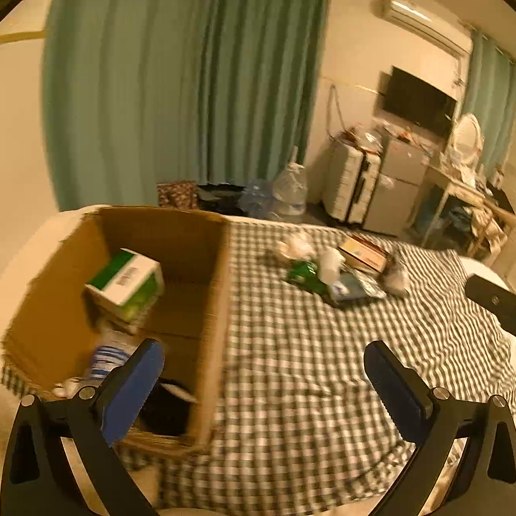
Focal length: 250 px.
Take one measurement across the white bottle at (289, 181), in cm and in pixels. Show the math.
True size: about 22.8 cm
Edges: (273, 181), (307, 181)
Size in pixels = 307 - 273 = 34 px
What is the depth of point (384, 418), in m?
0.27
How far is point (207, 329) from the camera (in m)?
0.19
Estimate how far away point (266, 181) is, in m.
1.81
